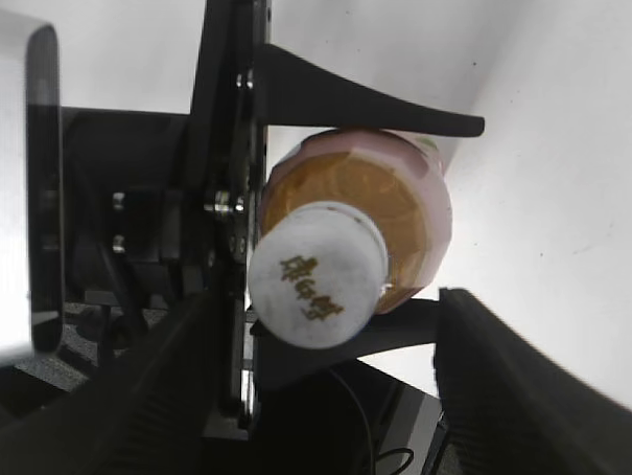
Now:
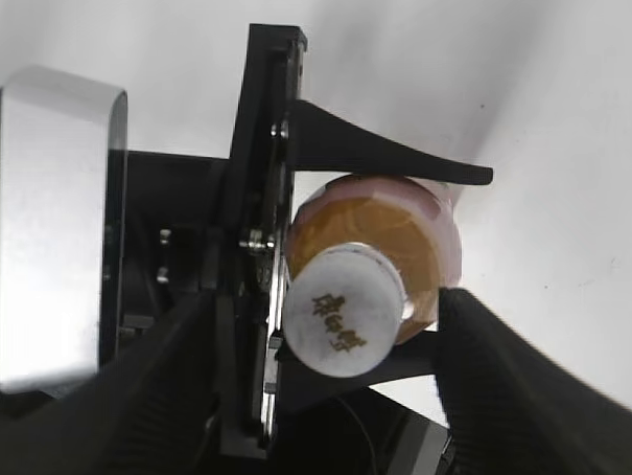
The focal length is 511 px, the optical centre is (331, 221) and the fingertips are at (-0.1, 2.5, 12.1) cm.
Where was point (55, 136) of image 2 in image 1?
out of view
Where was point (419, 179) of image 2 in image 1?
[404, 133]
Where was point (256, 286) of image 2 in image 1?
[228, 255]
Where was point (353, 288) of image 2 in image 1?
[326, 248]
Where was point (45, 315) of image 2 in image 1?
out of view
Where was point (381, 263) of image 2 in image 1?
[360, 221]
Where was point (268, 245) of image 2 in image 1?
[237, 208]
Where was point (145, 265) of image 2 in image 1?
[98, 233]
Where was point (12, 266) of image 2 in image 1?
out of view
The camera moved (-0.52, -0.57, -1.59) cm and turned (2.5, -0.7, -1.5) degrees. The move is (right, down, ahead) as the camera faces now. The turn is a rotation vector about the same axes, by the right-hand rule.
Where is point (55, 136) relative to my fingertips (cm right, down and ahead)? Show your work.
In image 1: out of view, so can't triangulate
Estimated depth ~ 10.8 cm
Right of the camera = (x - centre x) * depth / focal length = (55 - 331) * 10.8 / 511 = -5.8 cm
Down from the camera = (y - centre y) * depth / focal length = (136 - 221) * 10.8 / 511 = -1.8 cm
From the fingertips = (right, down, depth) - fingertips = (-5.8, -1.8, 10.8) - (-0.1, 2.5, 12.1) = (-5.7, -4.3, -1.3) cm
Between the fingers? no
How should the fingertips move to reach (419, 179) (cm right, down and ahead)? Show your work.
In image 1: (404, 133)
Lens distortion: small
Corrected for the turn = (404, 133) rotated by (-2.5, 0.7, 1.5) degrees = (412, 158)
Shift in y = 158 - 179 = -21 px
Pixels from centre = 158 - 221 = -63 px
Depth = (focal length * move down - pixels from centre * move ahead) / shift = (511 * (-0.57) - (-63) * (-1.59)) / (-21) = (-291.27 - 100.17) / (-21) = -391.44 / (-21) = 18.6 cm
Right of the camera = (x - centre x) * depth / focal length = (419 - 331) * 18.6 / 511 = 3.2 cm
Down from the camera = (y - centre y) * depth / focal length = (179 - 221) * 18.6 / 511 = -1.5 cm
From the fingertips = (right, down, depth) - fingertips = (3.2, -1.5, 18.6) - (-0.1, 2.5, 12.1) = (3.3, -4.0, 6.5) cm
Between the fingers? no
